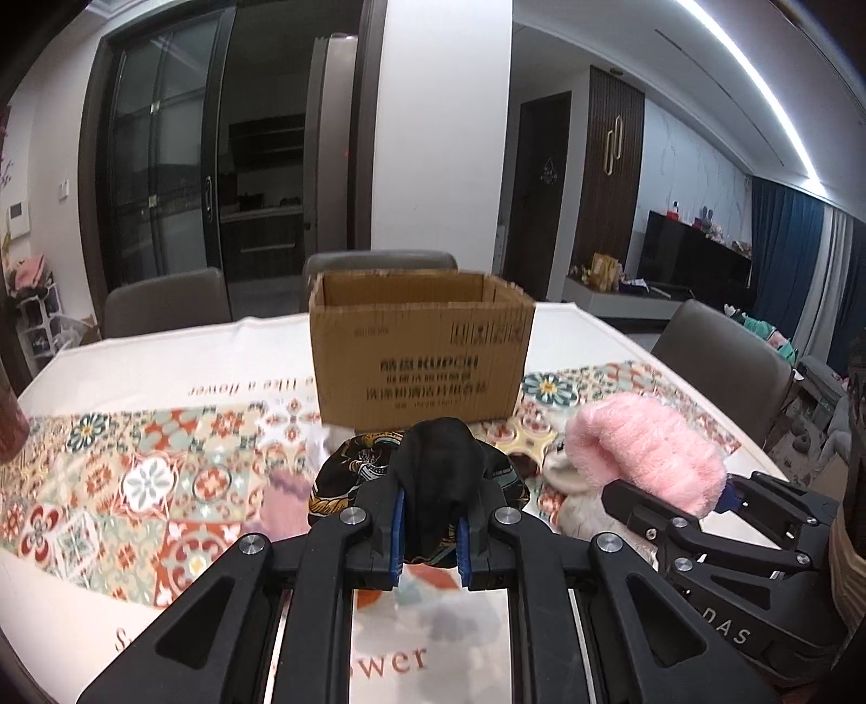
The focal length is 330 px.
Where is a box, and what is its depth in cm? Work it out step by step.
Location: (407, 348)
Endpoints: (313, 352), (527, 347)
Apparent size = √((527 − 313)² + (352 − 347)²) = 214 px
Physical size ≈ 22.7 cm
Depth = focal length × physical size ÷ apparent size = 330 × 22.7 ÷ 214 = 35.0 cm
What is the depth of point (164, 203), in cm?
107.5
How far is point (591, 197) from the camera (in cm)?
223.4
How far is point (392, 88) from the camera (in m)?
1.028
